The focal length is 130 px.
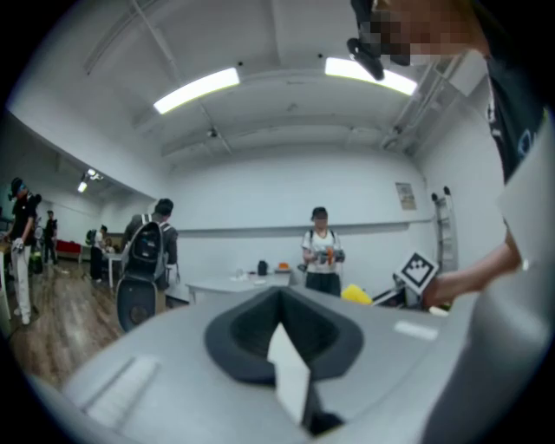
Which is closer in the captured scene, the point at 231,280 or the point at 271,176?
the point at 231,280

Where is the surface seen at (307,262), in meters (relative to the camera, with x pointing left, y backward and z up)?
(-0.304, -1.344, -0.432)

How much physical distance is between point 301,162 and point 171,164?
10.166 ft

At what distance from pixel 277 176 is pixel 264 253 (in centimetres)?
133.3

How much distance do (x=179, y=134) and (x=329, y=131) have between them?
9.769ft

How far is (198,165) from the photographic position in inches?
98.15

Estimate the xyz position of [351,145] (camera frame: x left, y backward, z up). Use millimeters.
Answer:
(-1459, -2207, 1542)

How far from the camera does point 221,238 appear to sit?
218.9 centimetres

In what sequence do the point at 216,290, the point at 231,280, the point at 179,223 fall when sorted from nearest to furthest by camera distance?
the point at 216,290, the point at 231,280, the point at 179,223

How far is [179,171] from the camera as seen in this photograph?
2.536 metres

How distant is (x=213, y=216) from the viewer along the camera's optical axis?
2198 mm

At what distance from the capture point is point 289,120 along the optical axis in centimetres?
189.1

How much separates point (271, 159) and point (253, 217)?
45.24 inches

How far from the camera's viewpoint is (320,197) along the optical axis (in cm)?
205.6

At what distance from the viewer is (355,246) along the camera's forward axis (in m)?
1.891

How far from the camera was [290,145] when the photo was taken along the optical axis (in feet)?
7.635

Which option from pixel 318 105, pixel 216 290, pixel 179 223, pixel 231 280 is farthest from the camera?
pixel 179 223

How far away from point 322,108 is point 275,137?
3.192 feet

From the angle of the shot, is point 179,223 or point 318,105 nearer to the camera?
point 318,105

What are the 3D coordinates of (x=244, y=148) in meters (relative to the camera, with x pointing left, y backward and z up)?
(0.708, -2.418, 1.496)

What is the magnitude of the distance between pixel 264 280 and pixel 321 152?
235.6 centimetres

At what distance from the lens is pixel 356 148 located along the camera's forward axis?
217.9 centimetres
